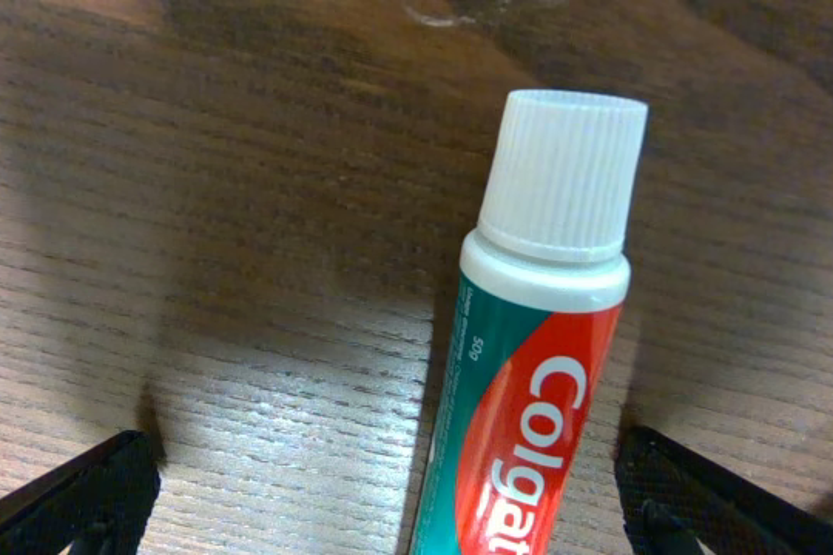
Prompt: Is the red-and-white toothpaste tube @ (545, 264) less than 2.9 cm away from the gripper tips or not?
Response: No

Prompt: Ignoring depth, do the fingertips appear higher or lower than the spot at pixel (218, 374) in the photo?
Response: Lower

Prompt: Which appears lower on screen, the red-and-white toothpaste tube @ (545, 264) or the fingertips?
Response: The fingertips

